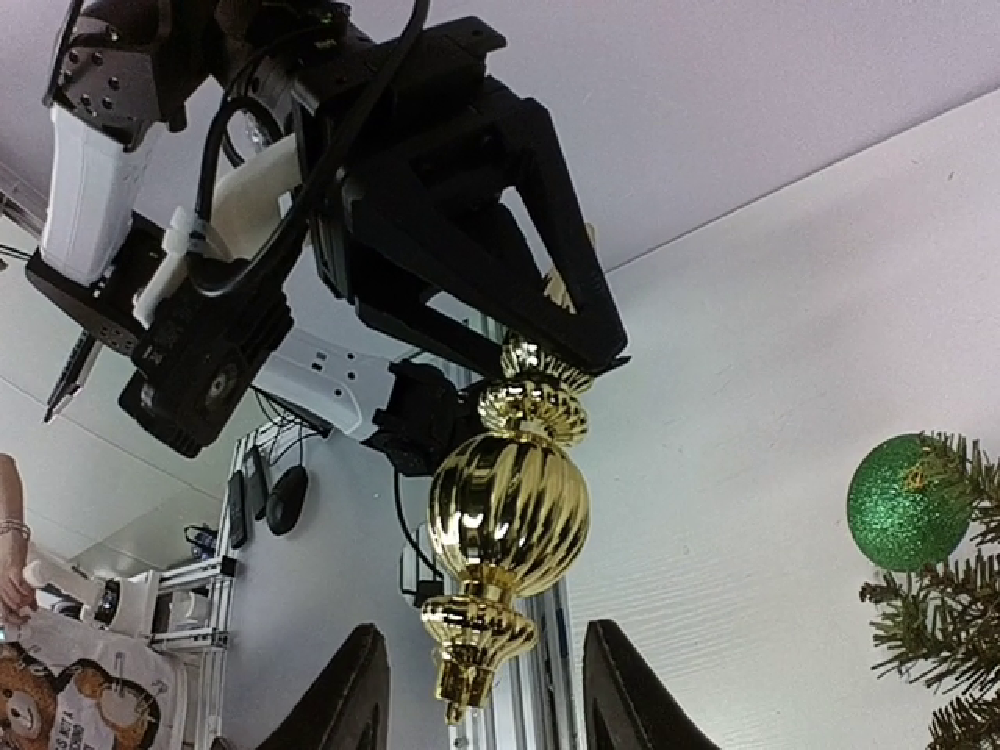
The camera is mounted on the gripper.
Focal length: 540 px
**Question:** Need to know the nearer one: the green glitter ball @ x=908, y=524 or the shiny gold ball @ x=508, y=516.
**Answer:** the shiny gold ball

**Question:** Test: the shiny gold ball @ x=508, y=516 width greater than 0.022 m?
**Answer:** yes

